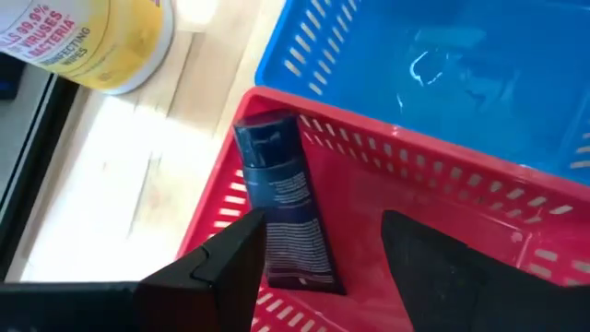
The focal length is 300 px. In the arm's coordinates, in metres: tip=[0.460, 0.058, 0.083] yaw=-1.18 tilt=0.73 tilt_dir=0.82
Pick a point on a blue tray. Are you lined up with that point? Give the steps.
Blue tray: at (462, 69)
Where the gripper would land, going straight down: (357, 235)
Error right in the picture ≈ 0.067 m
Error up in the picture ≈ 0.092 m
Picture right, in the arm's axes = (cos(yaw), sin(yaw)) = (cos(-1.18), sin(-1.18)) = (0.381, -0.925)
Picture up, in the arm's axes = (-sin(yaw), cos(yaw)) = (0.925, 0.381)
Move = error right * picture right + error up * picture up = 0.067 * (0.381, -0.925) + 0.092 * (0.925, 0.381) = (0.111, -0.027) m
New position = tip + move = (0.460, 0.058) + (0.111, -0.027) = (0.571, 0.031) m
Distance to move = sqrt(0.111^2 + (-0.027)^2) = 0.114 m
Lined up (within 0.02 m)? 0.114 >= 0.02, so no
